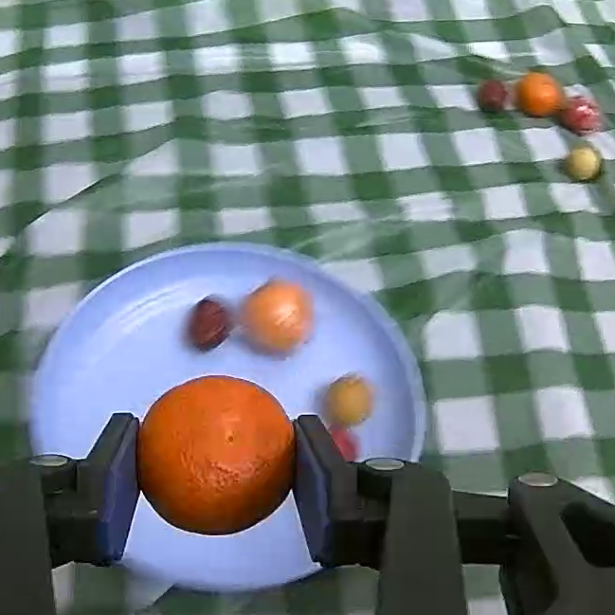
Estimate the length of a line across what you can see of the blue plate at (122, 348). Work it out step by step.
Physical size ≈ 19.5 cm
Edges: (45, 349), (410, 352)
Size in the image = √((410 - 45)² + (352 - 349)²) = 365 px
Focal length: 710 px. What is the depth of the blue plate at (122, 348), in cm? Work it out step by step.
Depth = focal length × physical size / size in the image = 710 × 19.5 / 365 = 37.9 cm
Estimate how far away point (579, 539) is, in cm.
8.0
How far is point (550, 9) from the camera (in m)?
0.560
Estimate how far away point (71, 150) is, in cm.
49.6
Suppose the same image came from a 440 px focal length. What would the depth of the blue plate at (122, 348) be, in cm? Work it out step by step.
Depth = focal length × physical size / size in the image = 440 × 19.5 / 365 = 23.5 cm
